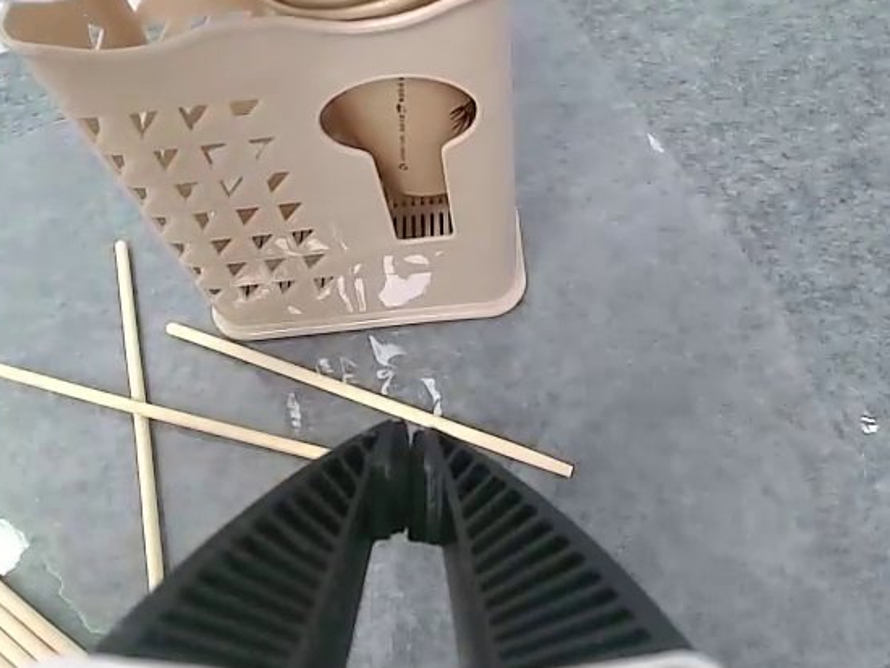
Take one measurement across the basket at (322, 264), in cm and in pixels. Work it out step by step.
Actual span ≈ 13.6 cm
Edges: (92, 141), (514, 133)
Apparent span = √((514 - 92)² + (141 - 133)²) = 422 px
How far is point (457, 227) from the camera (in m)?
0.276
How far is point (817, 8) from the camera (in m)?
0.417
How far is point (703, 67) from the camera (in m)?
0.401
